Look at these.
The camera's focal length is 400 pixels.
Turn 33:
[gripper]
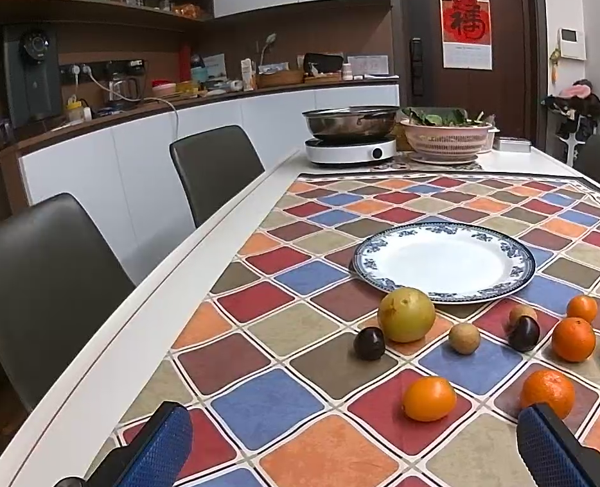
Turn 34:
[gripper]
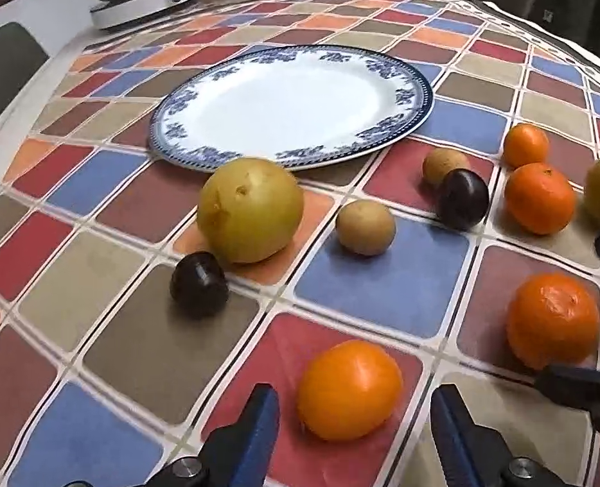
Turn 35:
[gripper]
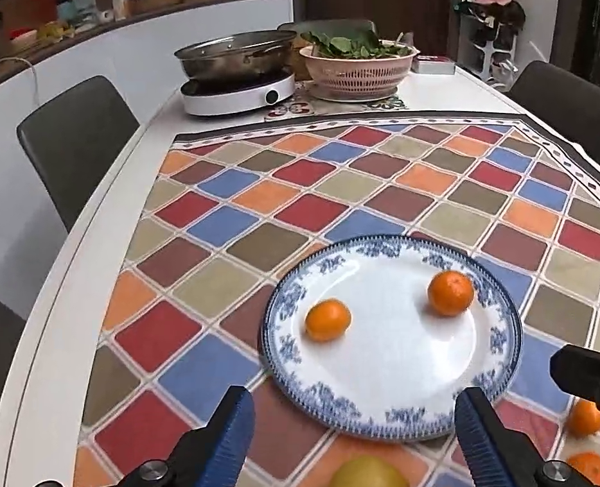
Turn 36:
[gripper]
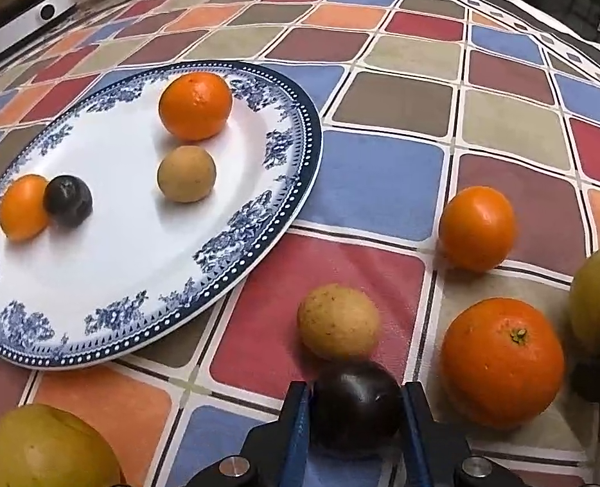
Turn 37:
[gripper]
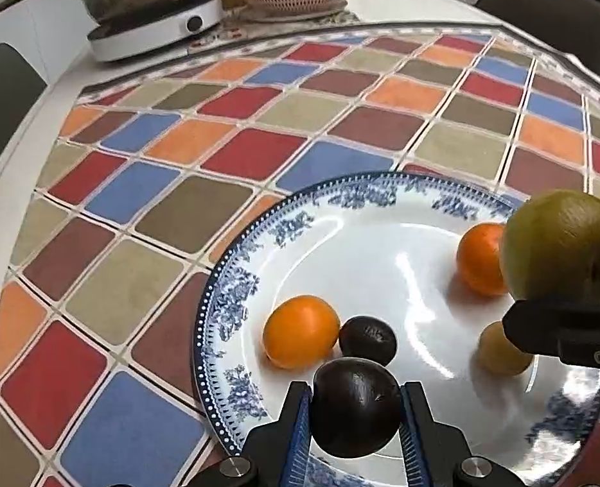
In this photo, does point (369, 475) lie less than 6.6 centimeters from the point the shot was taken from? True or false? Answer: false
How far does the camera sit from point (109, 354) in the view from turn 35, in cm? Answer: 32.6 centimeters
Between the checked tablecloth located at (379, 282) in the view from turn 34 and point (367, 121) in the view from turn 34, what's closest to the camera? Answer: the checked tablecloth located at (379, 282) in the view from turn 34
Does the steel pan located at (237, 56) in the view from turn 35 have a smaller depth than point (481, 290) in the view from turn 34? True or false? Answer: false
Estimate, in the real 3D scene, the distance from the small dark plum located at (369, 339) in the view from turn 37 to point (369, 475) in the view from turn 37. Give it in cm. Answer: 5.8 centimeters
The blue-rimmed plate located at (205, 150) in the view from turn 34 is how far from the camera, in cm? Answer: 24.7 centimeters
